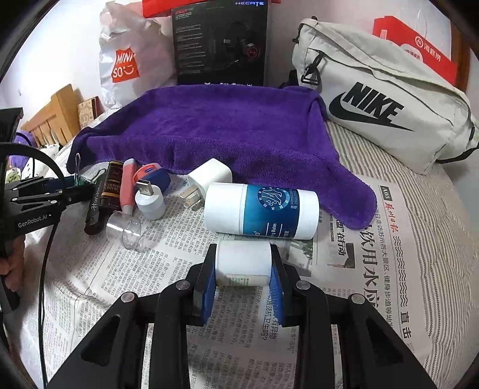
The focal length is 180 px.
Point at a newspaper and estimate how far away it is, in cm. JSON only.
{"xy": [374, 269], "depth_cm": 11.2}
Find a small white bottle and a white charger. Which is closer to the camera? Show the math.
Small white bottle: pixel (243, 263), depth ≈ 9.7 cm
White charger: pixel (206, 176), depth ≈ 14.2 cm
Comparison: 9.7 < 14.2
Closer: small white bottle
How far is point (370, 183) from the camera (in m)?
0.170
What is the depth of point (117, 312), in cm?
5.0
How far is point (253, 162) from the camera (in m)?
0.151
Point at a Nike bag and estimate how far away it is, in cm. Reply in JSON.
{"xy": [383, 104], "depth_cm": 18.2}
